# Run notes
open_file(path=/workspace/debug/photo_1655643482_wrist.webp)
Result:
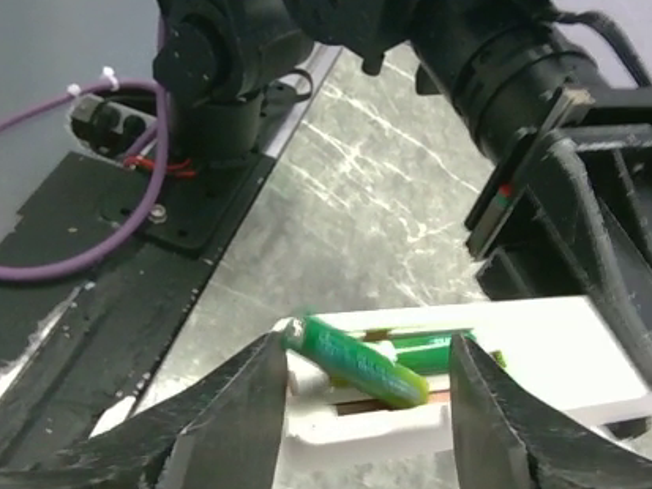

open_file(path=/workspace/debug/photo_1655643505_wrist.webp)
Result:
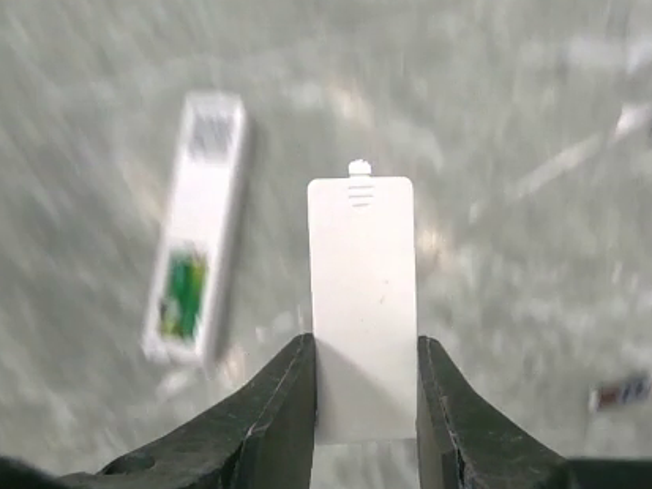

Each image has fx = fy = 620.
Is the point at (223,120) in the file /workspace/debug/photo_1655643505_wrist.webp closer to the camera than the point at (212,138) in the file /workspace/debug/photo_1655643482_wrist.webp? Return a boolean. True
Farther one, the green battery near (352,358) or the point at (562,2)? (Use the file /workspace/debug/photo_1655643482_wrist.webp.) The point at (562,2).
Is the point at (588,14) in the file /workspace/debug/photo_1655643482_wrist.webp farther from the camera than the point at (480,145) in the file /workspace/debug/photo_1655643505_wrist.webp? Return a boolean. False
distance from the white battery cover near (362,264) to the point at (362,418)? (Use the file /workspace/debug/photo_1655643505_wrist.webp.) 0.037m.
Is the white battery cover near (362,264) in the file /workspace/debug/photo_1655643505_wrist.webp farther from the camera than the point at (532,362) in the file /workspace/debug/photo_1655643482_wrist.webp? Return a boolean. False
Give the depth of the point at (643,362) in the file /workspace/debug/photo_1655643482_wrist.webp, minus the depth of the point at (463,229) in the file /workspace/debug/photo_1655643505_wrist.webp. -0.181m.
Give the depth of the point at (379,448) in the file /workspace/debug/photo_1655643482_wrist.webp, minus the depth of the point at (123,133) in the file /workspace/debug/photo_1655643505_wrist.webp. -0.246m.
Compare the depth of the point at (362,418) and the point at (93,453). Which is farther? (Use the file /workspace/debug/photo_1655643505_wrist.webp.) The point at (93,453).
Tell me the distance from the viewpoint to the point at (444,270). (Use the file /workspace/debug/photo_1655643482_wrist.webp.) 0.455m.
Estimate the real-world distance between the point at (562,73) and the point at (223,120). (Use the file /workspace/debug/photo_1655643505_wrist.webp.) 0.202m.
